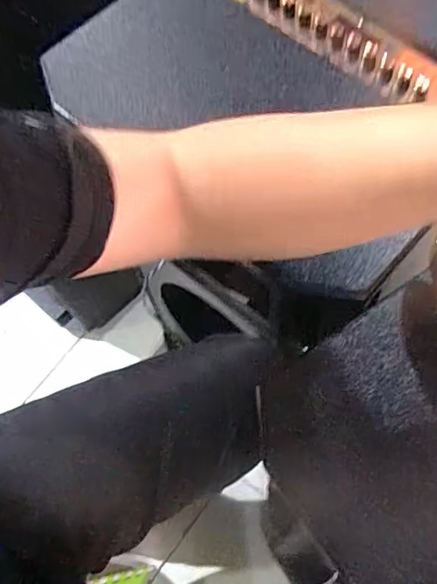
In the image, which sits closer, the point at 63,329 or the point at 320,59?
the point at 320,59

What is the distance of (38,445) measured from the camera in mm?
509

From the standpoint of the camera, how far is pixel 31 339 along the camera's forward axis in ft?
3.375

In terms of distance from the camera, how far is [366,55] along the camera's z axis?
50.4 cm

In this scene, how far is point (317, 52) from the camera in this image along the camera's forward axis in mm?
521

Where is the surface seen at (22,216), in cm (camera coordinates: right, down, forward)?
(-10.2, -3.5, 30.1)

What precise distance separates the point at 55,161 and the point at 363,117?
16.2 cm

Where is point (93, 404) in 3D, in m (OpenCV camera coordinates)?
(-0.131, 0.124, 0.550)

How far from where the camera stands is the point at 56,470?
0.502m

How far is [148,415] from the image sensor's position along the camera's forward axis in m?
0.549

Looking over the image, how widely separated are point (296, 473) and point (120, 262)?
0.468 meters

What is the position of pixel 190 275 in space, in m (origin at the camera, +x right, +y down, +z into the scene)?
(-0.031, -0.013, 0.664)

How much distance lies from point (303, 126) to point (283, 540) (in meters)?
0.642

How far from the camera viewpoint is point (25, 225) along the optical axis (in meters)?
0.303

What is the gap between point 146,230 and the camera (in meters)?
0.354

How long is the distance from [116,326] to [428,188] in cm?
83.2

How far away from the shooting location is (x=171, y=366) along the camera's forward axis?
58.0 cm

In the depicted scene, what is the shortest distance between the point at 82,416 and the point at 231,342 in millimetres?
182

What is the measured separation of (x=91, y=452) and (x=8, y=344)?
1.881ft
